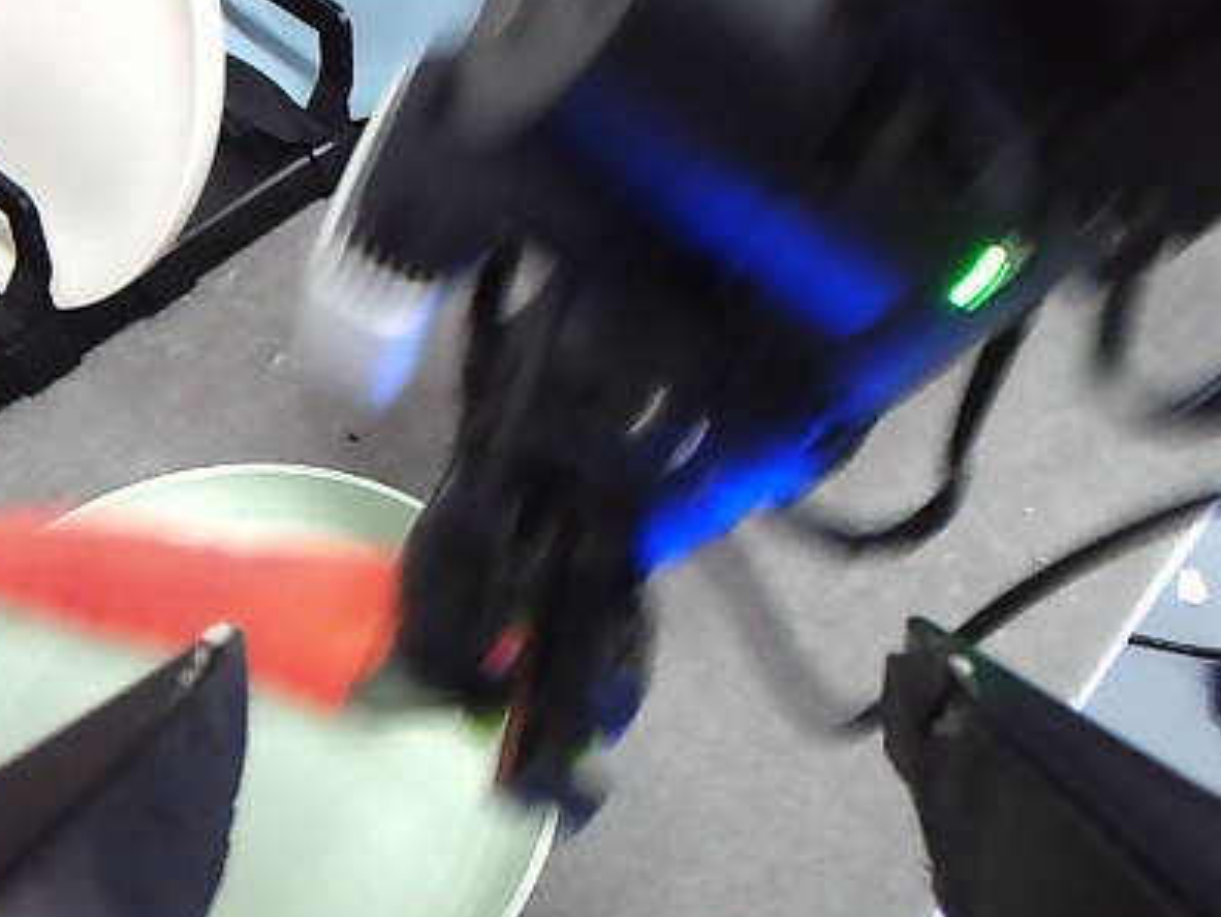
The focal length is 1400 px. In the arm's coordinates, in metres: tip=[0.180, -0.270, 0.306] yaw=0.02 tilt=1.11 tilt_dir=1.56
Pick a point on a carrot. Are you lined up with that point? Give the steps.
Carrot: pixel (165, 587)
Where the gripper would land, going straight down: below the image
Offset right in the image ≈ -0.078 m
Offset up in the image ≈ 0.100 m
Image right, in the arm's axes = (cos(yaw), sin(yaw)) = (cos(0.02), sin(0.02)) = (1.000, 0.020)
Image up, in the arm's axes = (-sin(yaw), cos(yaw)) = (-0.020, 1.000)
Move = offset right × image right + offset up × image up = -0.078 × (1.000, 0.020) + 0.100 × (-0.020, 1.000) = (-0.080, 0.098) m
Target = tip + move = (0.180, -0.270) + (-0.080, 0.098) = (0.100, -0.172) m
Distance to move = √((-0.080)² + 0.098²) = 0.127 m
Lined up (within 0.02 m)? 0.127 ≥ 0.02, so no
